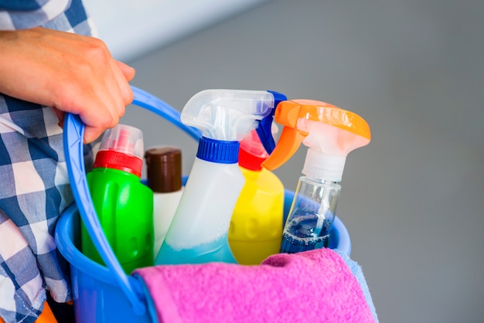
If I'm looking through this camera, how far away is the white bottle with brown cap at pixel (x=164, y=187)? Roughly is fine.
About 0.77 m.
Width across the spray bottle with orange trigger at pixel (x=318, y=166), please. Roughly is fine.
About 0.08 m.
Ignore everything else; how wide is the green bottle at pixel (x=121, y=200)? Roughly is fine.
About 0.06 m.
How much does the white spray nozzle measure along its longest side? Roughly is fine.
About 0.10 m.
